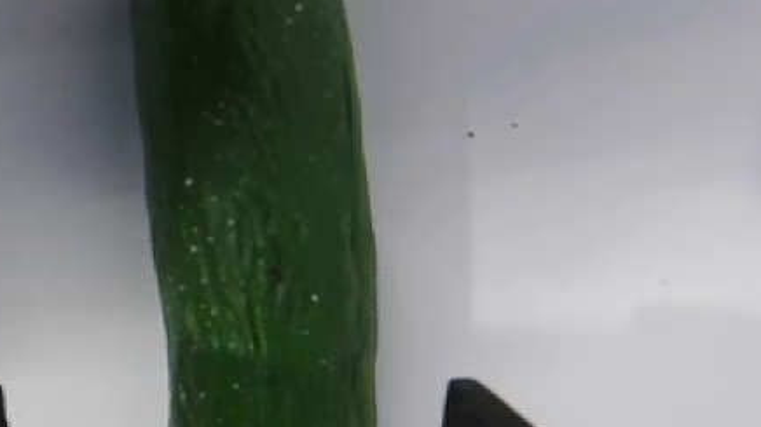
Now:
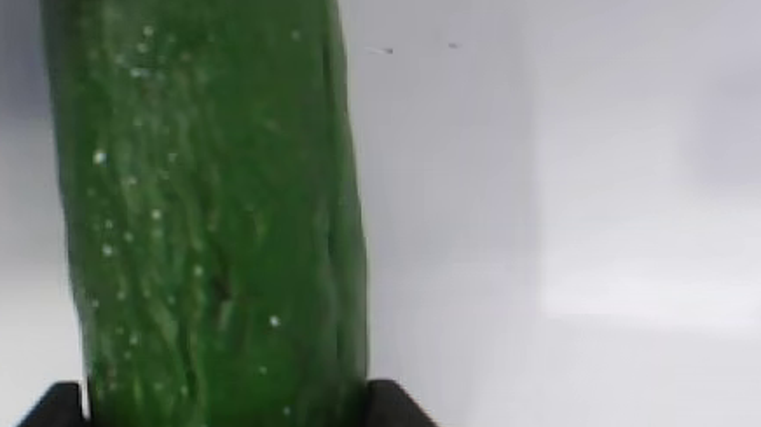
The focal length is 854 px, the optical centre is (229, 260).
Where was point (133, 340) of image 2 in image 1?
[213, 313]
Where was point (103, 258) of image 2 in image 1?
[190, 254]
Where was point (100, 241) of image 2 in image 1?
[187, 242]
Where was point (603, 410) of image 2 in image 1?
[588, 398]
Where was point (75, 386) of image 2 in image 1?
on the gripper
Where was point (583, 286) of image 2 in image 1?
[576, 294]
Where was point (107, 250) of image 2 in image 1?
[193, 248]
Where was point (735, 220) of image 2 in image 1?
[707, 243]
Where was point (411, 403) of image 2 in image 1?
on the gripper
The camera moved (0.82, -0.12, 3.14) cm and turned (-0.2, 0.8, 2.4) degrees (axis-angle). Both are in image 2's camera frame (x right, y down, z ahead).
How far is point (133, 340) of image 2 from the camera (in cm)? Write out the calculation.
Match in image 1: (213, 313)
Lens distortion: small
With the camera's turn undone = (213, 313) rotated by (0.2, -0.8, -2.4) degrees = (203, 311)
Parallax in x = 203 - 133 = 70 px
Pixels from centre = 203 - 229 = -26 px
Depth = (focal length * move right - pixels from centre * move ahead) / parallax = (854 * 0.82 - (-26) * 3.14) / 70 = (700.28 - (-81.64)) / 70 = 781.92 / 70 = 11.2 cm
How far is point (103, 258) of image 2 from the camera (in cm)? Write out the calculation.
Match in image 1: (190, 254)
Lens distortion: small
With the camera's turn undone = (190, 254) rotated by (0.2, -0.8, -2.4) degrees = (178, 253)
Parallax in x = 178 - 103 = 75 px
Pixels from centre = 178 - 229 = -51 px
Depth = (focal length * move right - pixels from centre * move ahead) / parallax = (854 * 0.82 - (-51) * 3.14) / 75 = (700.28 - (-160.14)) / 75 = 860.42 / 75 = 11.5 cm
